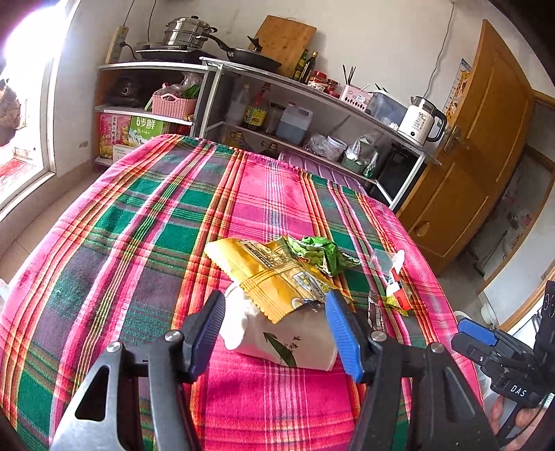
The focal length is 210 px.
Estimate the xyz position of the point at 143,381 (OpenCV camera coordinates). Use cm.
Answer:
(-8.4, 9.2, 9.6)

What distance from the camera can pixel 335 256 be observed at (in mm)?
211

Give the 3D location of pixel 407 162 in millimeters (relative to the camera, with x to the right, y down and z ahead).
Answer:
(834, -478, 1085)

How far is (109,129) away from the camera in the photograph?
32.03 inches

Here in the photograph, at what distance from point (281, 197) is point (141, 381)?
0.293 m

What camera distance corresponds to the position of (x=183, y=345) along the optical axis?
0.223 feet

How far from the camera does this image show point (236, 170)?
0.344 m

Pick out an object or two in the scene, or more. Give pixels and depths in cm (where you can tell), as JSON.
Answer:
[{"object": "yellow wrapper", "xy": [266, 273], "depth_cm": 14.6}, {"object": "plaid tablecloth", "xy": [146, 215], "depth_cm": 19.8}, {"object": "wooden door", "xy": [485, 146]}, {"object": "green wrapper", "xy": [317, 250], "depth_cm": 20.8}, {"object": "kettle", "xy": [421, 120], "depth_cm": 67.6}, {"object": "crushed paper cup", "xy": [284, 342], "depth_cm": 13.7}]

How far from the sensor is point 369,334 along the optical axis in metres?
0.075

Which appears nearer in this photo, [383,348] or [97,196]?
[383,348]

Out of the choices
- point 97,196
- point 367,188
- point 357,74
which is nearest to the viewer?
point 97,196

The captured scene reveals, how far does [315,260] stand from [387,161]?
126.3 centimetres

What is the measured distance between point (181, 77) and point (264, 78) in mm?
407

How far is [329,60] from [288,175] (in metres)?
1.073

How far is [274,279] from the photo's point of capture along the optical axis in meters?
0.144

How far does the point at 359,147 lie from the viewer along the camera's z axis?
1.022 m

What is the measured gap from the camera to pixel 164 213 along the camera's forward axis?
0.211m

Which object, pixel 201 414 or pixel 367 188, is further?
pixel 367 188
